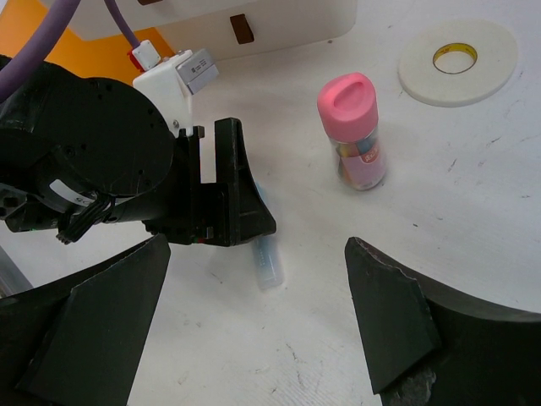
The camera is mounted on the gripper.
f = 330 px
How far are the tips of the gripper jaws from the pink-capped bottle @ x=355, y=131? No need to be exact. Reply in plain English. Around 14cm to the pink-capped bottle @ x=355, y=131.
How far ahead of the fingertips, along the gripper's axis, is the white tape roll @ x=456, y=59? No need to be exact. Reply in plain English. 26cm in the pointing direction.
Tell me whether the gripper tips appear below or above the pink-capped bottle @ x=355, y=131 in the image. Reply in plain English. In the image, the gripper tips are below the pink-capped bottle @ x=355, y=131.
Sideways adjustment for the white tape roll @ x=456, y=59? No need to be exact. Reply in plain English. Close to 20cm right.
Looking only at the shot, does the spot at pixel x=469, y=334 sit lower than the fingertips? Yes.
